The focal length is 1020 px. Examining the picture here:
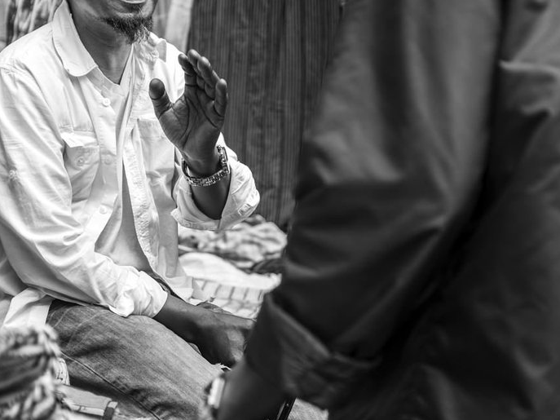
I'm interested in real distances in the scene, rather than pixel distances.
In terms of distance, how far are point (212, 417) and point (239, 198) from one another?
148 centimetres

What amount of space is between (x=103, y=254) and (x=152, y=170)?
1.10ft

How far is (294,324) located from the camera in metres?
1.12

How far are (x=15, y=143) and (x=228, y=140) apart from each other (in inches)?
83.5

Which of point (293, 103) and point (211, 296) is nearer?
point (211, 296)

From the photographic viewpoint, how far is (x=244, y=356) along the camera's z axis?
4.04 feet

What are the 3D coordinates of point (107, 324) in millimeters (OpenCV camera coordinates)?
(-395, 263, 2369)

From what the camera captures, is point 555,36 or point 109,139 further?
point 109,139

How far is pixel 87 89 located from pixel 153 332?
2.20 ft

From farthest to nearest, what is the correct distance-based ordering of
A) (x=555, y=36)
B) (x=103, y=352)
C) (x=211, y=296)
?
(x=211, y=296) → (x=103, y=352) → (x=555, y=36)

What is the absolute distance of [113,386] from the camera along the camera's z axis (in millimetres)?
2311

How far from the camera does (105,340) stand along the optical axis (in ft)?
7.69

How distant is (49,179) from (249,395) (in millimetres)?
1312

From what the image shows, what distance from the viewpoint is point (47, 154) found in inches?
96.3

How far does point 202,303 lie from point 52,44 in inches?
30.8

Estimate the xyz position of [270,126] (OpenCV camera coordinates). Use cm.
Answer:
(-4, -37, 449)

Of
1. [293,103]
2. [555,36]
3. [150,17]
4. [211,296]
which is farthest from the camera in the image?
[293,103]

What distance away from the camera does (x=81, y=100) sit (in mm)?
2602

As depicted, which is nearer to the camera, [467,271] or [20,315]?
[467,271]

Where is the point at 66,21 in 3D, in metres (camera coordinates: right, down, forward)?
(-0.56, -0.49, 2.69)

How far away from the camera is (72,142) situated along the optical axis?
2.52 meters

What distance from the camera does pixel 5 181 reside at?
2.42m

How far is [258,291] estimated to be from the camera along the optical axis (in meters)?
3.84
